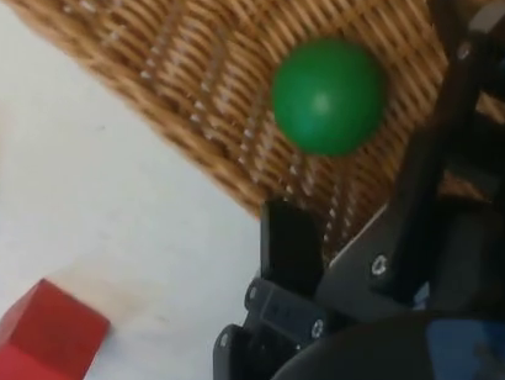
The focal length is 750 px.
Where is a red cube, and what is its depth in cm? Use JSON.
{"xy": [37, 355], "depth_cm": 41.2}
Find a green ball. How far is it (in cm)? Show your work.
Pixel: (330, 83)
Edges: (329, 38), (329, 154)
Apparent span = 154 - 38 = 116 px
Actual span ≈ 4.2 cm
Distance = focal length * actual span / apparent span = 750 * 4.2 / 116 = 27.2 cm
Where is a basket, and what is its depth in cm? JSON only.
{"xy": [180, 3], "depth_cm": 28.3}
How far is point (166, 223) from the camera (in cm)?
39.7
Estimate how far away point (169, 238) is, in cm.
40.4
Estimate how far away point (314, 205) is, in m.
0.303
